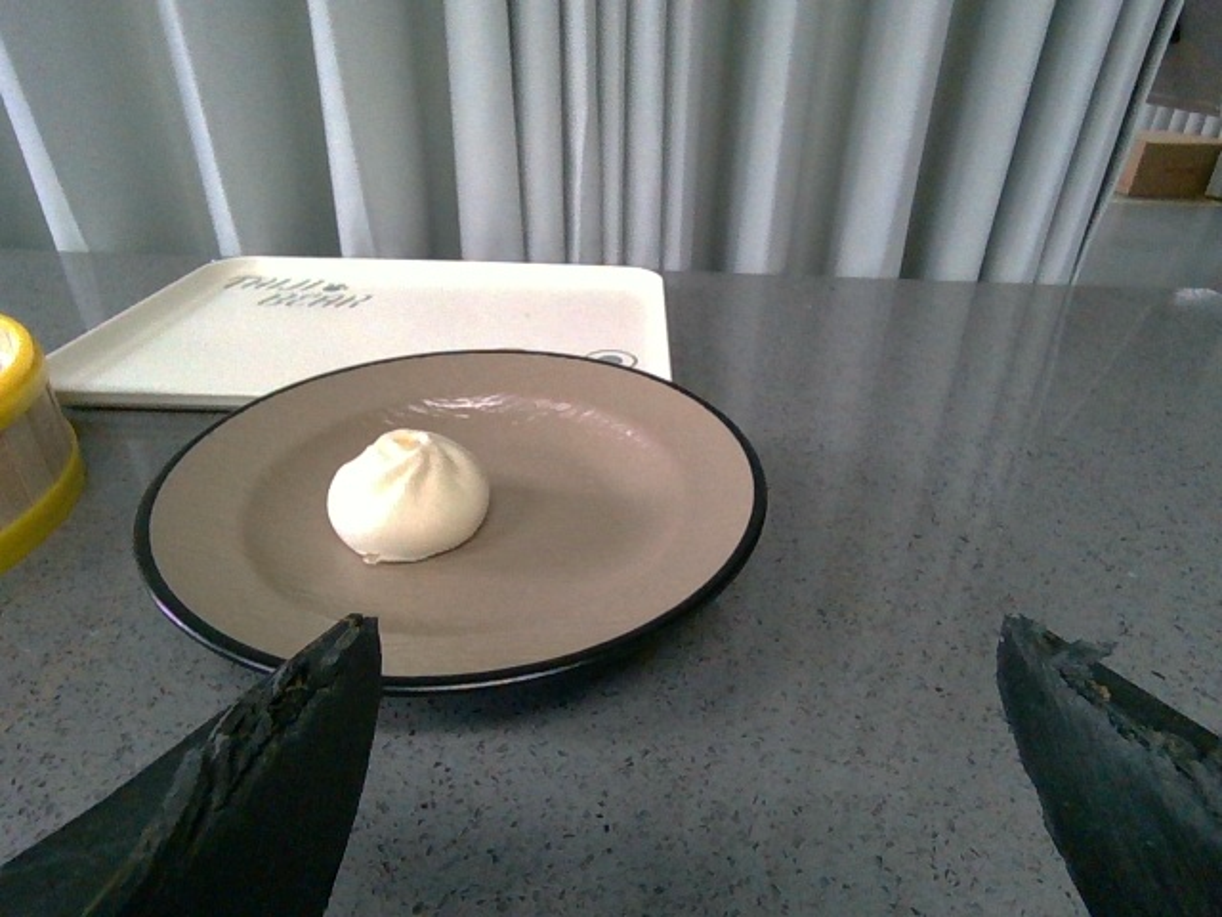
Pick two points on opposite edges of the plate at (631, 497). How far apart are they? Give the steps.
Physical span ≈ 21.2 cm
Edges: (136, 552), (765, 489)
Apparent span = √((765 − 136)² + (552 − 489)²) = 632 px
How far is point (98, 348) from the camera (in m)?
0.497
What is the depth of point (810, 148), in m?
0.671
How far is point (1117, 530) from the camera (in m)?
0.352
